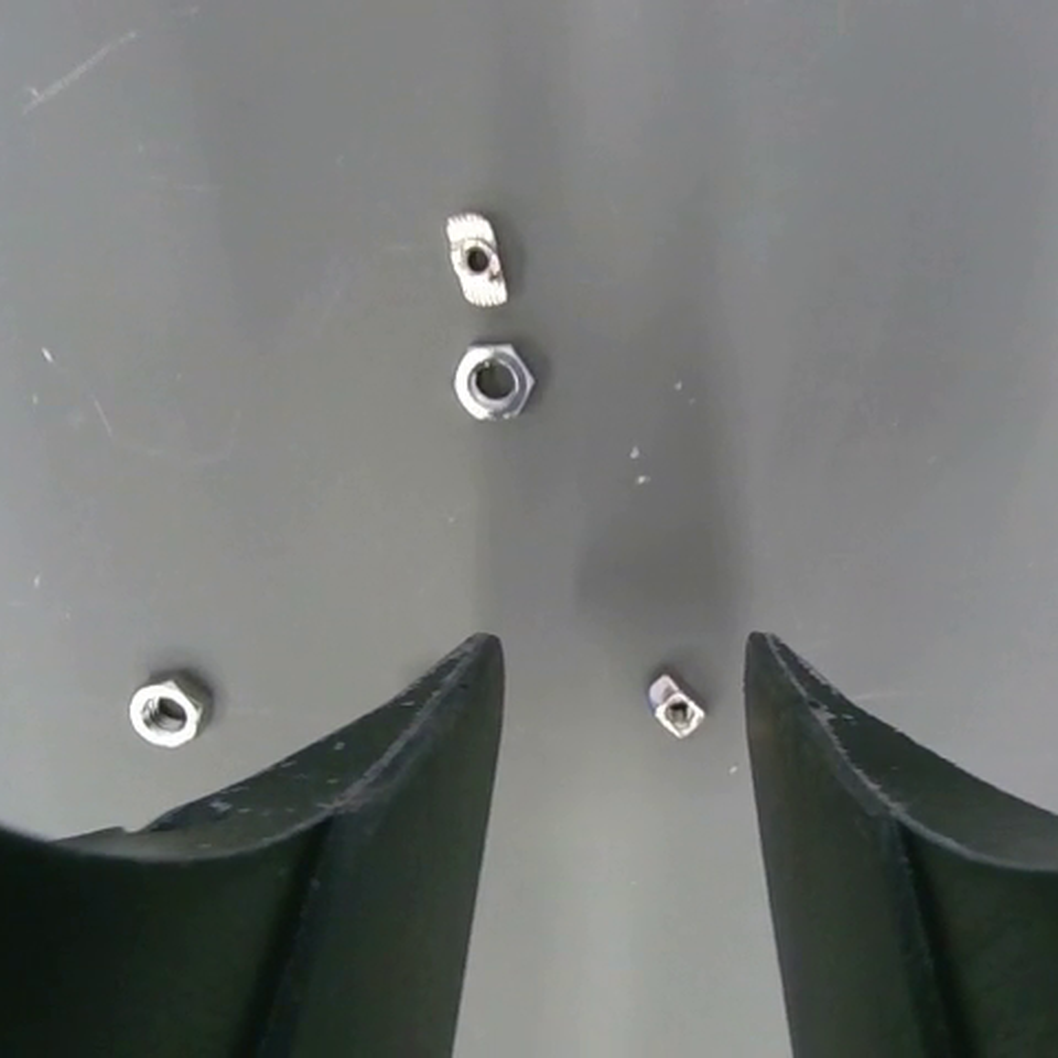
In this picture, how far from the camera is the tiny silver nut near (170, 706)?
178 mm.
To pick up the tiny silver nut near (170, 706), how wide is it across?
14 mm.
